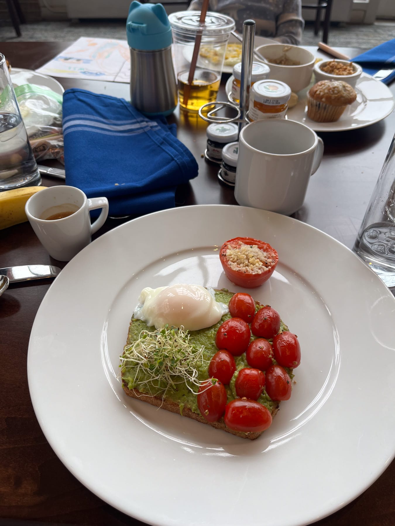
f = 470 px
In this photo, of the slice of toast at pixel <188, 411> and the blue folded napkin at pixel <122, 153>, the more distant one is the blue folded napkin.
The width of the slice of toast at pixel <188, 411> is 113 millimetres.
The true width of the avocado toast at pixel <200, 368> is 127 millimetres.
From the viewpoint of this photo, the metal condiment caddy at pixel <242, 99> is 485 millimetres away.
